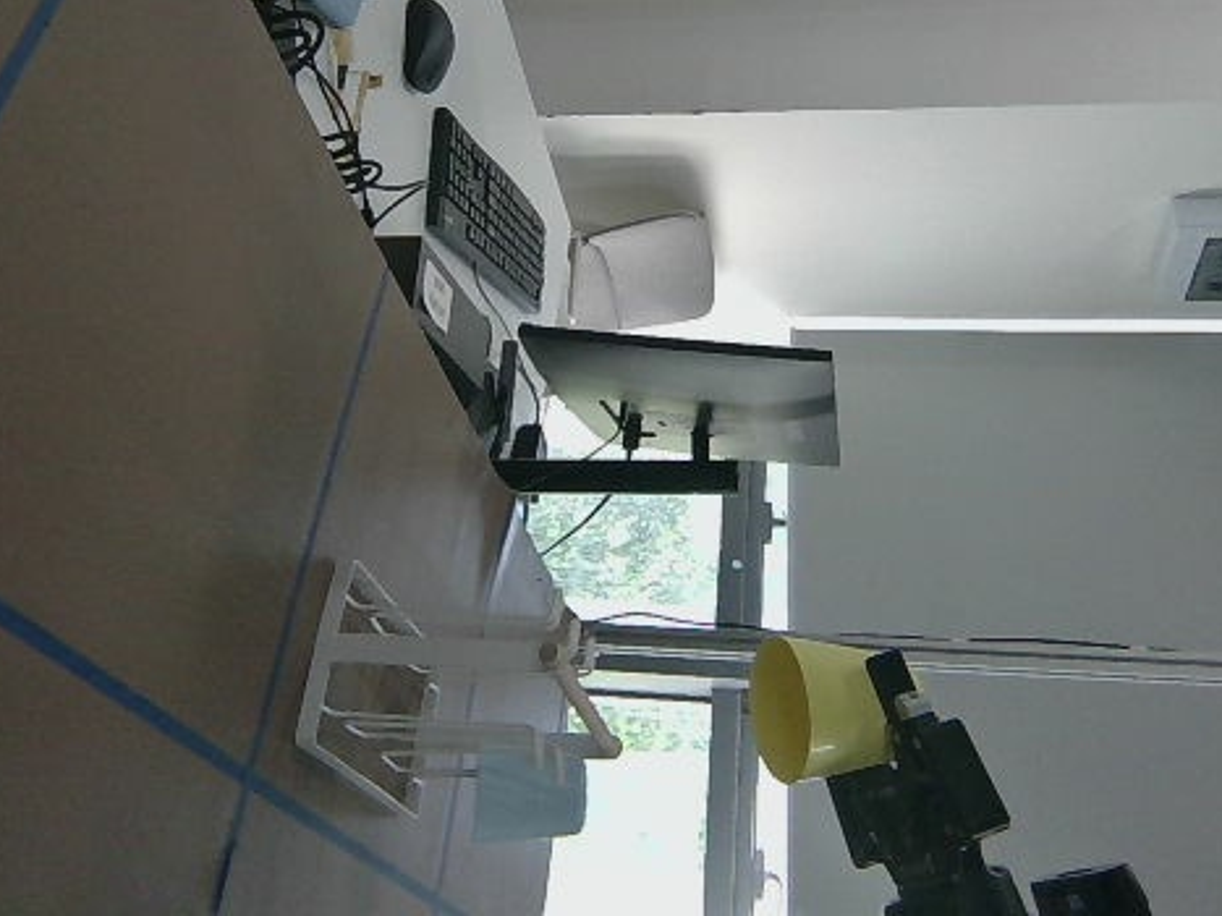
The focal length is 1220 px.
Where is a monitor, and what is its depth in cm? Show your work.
Pixel: (747, 404)
Endpoints: (551, 385), (835, 410)
Span in the image = sqrt((835 - 551)^2 + (410 - 385)^2) = 285 px
True span ≈ 31.3 cm
Depth = focal length * true span / span in the image = 1220 * 31.3 / 285 = 134.0 cm
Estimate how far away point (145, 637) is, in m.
0.65
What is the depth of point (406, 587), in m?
1.02
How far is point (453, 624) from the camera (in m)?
1.13
